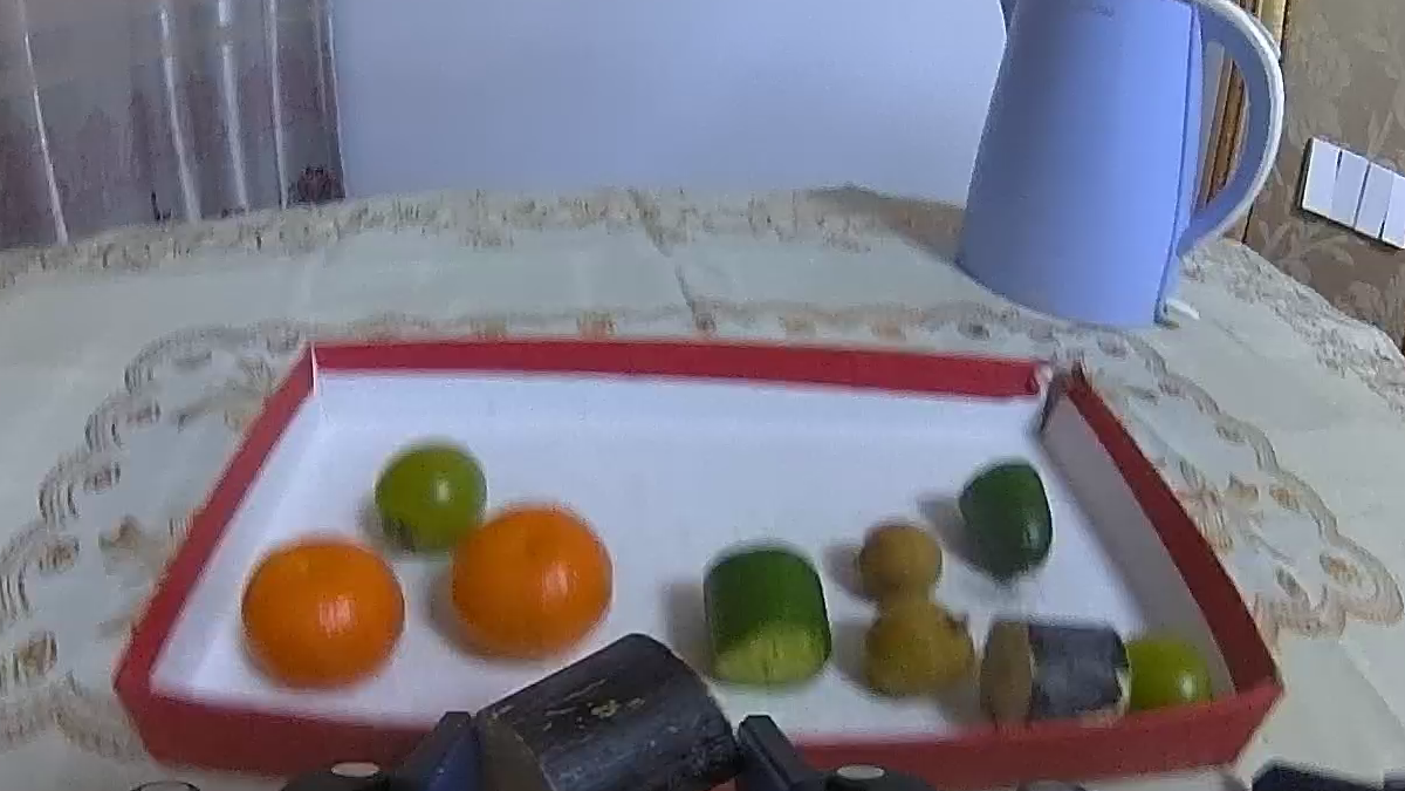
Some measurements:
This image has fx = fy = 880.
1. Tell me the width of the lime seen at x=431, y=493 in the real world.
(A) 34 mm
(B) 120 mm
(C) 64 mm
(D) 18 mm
A
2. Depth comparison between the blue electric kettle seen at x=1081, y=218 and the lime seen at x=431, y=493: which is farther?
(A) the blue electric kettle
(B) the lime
A
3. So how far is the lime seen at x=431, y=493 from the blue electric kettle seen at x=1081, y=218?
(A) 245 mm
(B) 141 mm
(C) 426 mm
C
